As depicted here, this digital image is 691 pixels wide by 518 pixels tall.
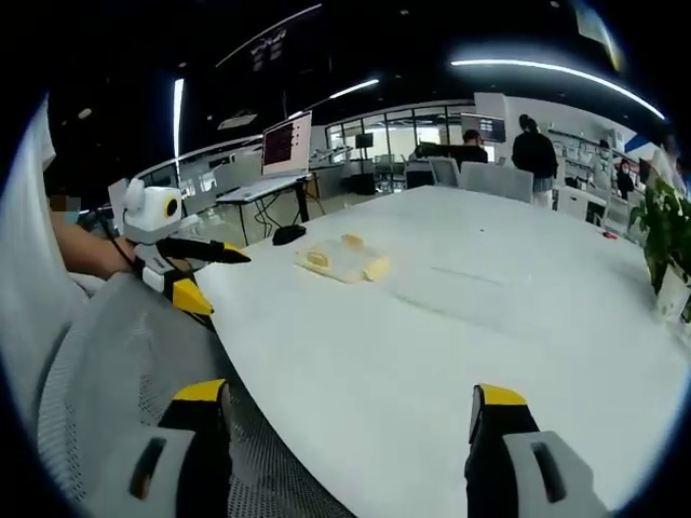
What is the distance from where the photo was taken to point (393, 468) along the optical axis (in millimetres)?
125

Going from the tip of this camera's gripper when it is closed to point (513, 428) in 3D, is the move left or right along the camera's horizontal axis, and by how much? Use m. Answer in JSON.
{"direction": "right", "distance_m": 0.048}

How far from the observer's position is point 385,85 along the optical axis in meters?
3.60

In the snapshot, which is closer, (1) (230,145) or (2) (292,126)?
(2) (292,126)

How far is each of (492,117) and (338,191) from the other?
3406 mm

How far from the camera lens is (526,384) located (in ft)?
0.51

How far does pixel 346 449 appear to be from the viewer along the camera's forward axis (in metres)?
0.15

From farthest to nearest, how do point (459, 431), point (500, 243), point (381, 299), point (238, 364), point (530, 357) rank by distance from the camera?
point (500, 243)
point (381, 299)
point (238, 364)
point (530, 357)
point (459, 431)

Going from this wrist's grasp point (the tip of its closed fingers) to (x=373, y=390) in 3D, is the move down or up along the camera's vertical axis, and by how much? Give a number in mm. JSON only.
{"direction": "down", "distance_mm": 55}

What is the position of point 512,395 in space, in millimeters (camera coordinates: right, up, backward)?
(73, -53, -71)

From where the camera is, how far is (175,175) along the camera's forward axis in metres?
3.71

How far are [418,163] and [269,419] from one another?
4028 millimetres

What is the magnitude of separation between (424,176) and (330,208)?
168.6 centimetres

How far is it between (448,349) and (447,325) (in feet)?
0.13

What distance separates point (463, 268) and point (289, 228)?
447 millimetres

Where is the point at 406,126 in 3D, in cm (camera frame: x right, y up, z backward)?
(131.1, 327.3, -411.8)

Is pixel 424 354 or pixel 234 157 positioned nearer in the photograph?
pixel 424 354

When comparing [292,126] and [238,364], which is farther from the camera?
[292,126]

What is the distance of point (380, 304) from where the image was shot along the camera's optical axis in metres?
0.31

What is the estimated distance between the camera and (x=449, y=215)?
629mm

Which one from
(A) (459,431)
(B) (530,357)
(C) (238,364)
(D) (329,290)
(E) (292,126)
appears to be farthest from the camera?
(E) (292,126)

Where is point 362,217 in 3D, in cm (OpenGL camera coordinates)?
(4.8, 18.1, -69.5)

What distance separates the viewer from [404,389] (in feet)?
0.63

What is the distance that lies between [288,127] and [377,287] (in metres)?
0.74

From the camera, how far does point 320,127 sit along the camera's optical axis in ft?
15.17

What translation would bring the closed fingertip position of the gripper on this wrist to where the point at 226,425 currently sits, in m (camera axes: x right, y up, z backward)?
(-0.061, -0.007, 0.058)

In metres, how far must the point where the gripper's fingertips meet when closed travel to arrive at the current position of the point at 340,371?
0.10
